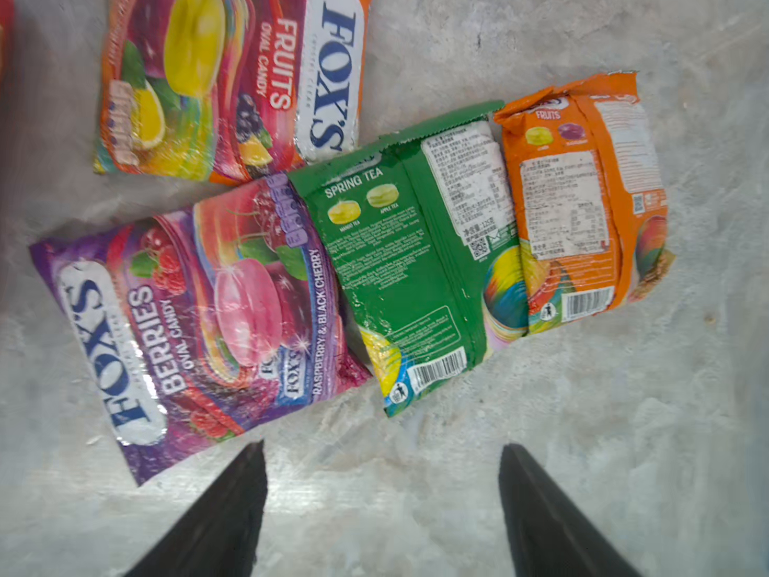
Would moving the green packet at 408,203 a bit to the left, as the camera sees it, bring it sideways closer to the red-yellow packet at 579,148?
no
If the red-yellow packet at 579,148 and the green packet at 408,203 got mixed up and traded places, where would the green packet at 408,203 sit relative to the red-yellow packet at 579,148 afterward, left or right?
right
